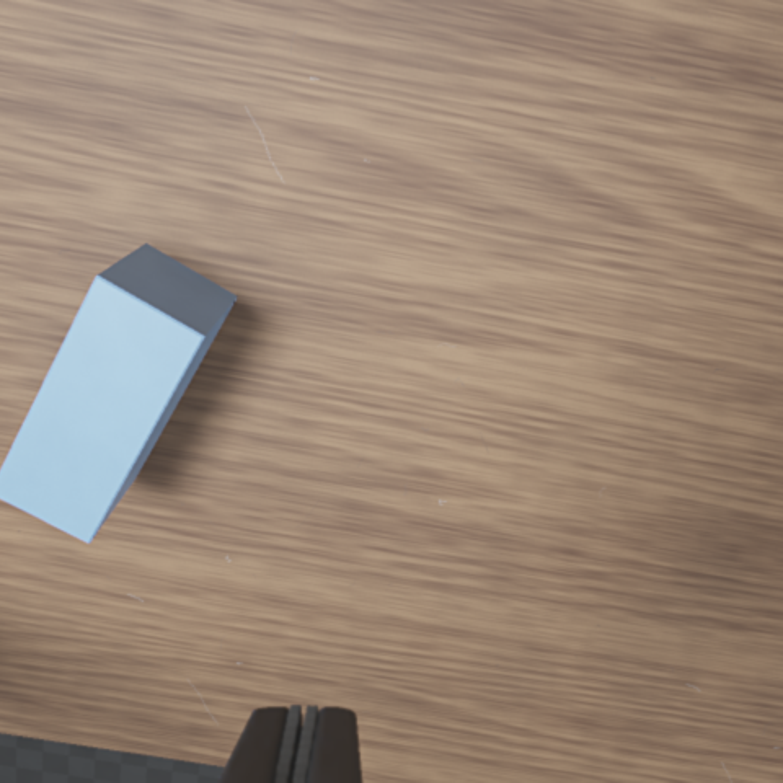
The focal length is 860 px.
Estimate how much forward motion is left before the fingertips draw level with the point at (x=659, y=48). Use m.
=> 0.259 m
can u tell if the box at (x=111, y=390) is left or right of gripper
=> left
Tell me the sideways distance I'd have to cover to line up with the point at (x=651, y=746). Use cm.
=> 14.4 cm right
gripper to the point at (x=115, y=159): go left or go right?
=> left
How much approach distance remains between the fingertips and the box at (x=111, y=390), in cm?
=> 19.8 cm
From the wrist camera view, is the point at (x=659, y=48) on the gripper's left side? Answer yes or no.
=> no
